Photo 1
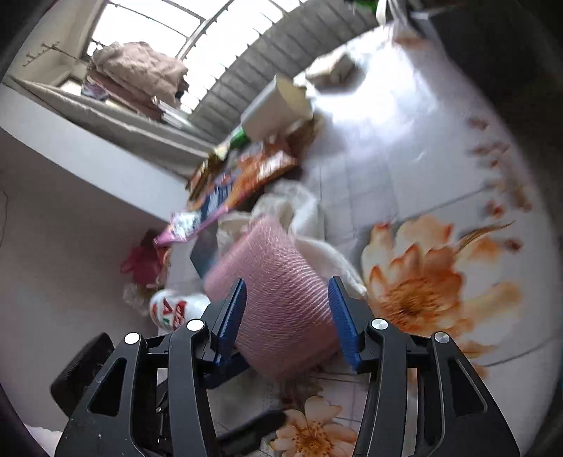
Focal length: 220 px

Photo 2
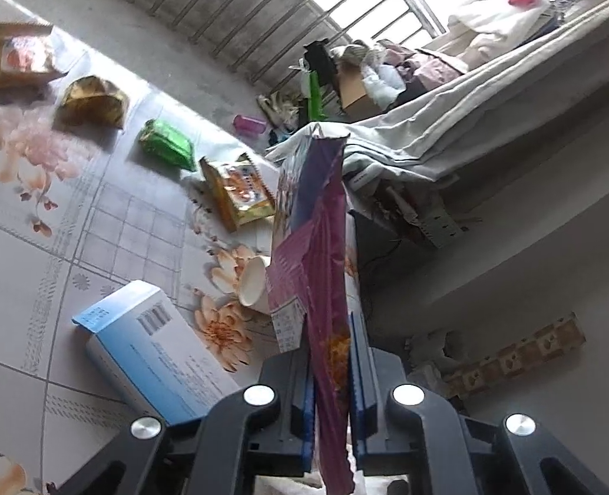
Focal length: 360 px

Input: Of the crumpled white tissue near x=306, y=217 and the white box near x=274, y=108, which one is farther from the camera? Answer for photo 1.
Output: The white box
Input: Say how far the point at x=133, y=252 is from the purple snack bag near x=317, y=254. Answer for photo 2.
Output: 25.8 cm
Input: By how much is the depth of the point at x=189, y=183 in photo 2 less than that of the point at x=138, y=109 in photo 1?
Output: 65.8 cm
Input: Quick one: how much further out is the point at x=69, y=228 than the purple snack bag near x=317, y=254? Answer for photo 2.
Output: 16.3 cm
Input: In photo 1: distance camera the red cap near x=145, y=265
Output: 101.0 cm
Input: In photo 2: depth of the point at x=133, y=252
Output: 30.1 cm
